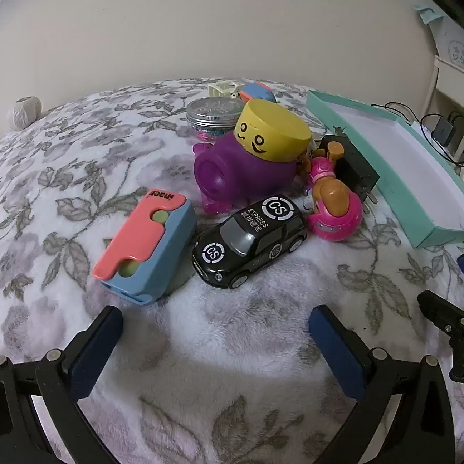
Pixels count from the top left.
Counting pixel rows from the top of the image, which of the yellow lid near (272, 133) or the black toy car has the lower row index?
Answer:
the yellow lid
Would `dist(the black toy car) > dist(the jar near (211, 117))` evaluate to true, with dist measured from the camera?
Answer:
no
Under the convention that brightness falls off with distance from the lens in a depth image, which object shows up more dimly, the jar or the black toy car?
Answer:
the jar
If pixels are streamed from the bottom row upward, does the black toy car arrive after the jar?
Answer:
no
